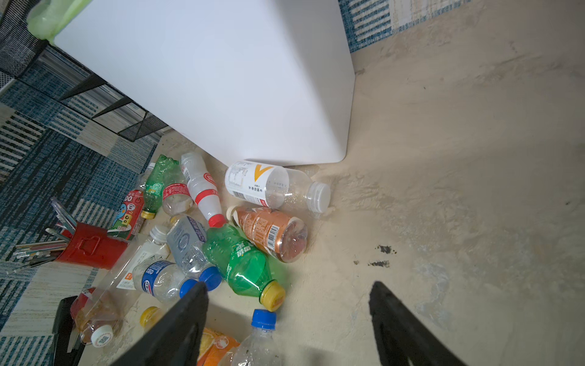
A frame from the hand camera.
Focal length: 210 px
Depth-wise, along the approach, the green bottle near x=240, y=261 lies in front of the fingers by 0.144m.
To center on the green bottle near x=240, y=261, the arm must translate left.
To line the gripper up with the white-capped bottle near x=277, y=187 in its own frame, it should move 0.021m to the left and 0.064m down.
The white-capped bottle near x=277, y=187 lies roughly 0.234m from the fingertips.
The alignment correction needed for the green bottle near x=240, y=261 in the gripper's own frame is 0.068m to the left and 0.129m down.
